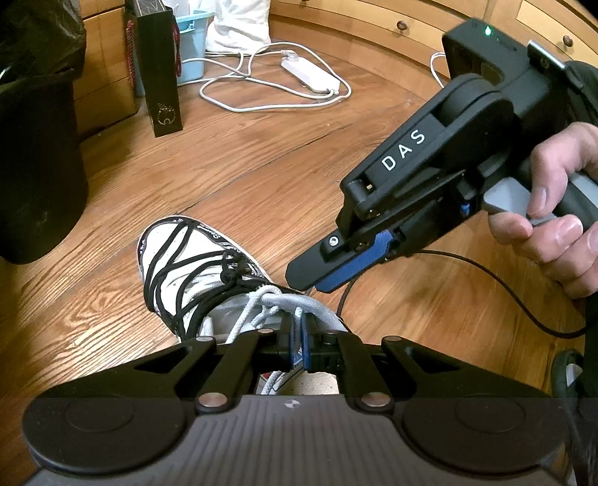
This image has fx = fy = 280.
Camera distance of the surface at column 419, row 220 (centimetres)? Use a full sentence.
From where the picture was taken, the surface at column 419, row 220 is about 16.3 centimetres away.

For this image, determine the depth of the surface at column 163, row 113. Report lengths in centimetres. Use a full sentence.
The distance from the camera to the surface at column 163, row 113 comes out to 38.2 centimetres.

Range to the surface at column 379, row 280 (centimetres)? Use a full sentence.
By my estimate, the surface at column 379, row 280 is 31.0 centimetres from the camera.

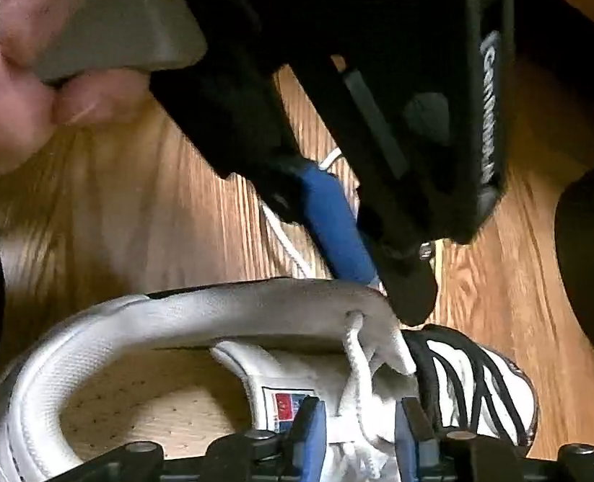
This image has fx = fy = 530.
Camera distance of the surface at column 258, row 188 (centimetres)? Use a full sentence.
From where the picture was taken, the surface at column 258, row 188 is about 17.1 centimetres away.

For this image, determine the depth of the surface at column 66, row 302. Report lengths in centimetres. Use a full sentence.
The distance from the camera to the surface at column 66, row 302 comes out to 23.1 centimetres.

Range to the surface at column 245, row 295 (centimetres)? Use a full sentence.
By my estimate, the surface at column 245, row 295 is 17.9 centimetres from the camera.

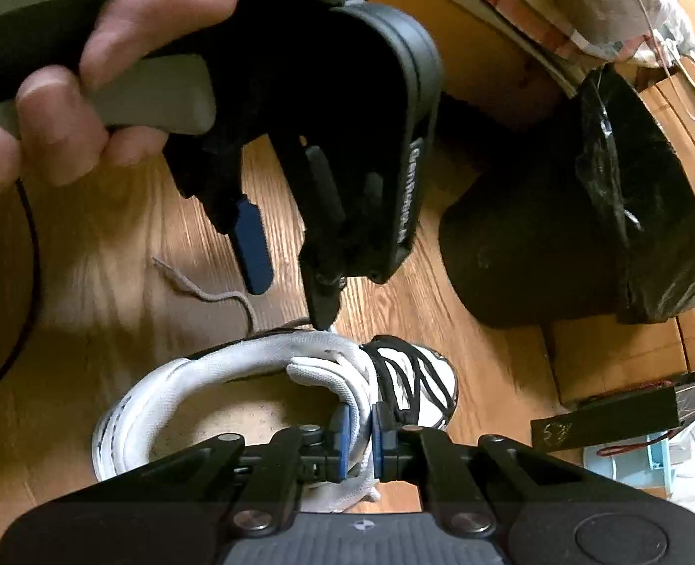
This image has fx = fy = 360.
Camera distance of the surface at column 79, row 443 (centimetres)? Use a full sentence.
From where the picture was taken, the surface at column 79, row 443 is about 16.8 centimetres away.

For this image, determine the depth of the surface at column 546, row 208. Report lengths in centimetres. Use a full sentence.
The distance from the camera to the surface at column 546, row 208 comes out to 32.5 centimetres.

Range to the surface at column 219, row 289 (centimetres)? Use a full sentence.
By my estimate, the surface at column 219, row 289 is 26.9 centimetres from the camera.

